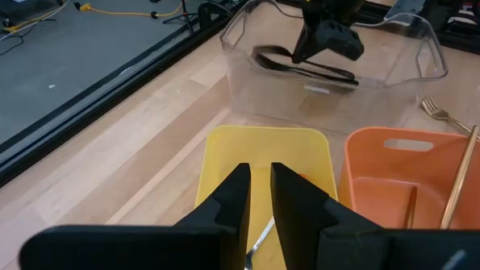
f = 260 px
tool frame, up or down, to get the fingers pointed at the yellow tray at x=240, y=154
down

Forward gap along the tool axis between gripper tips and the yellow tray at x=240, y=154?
18.7 cm

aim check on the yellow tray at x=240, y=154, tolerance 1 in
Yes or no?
no

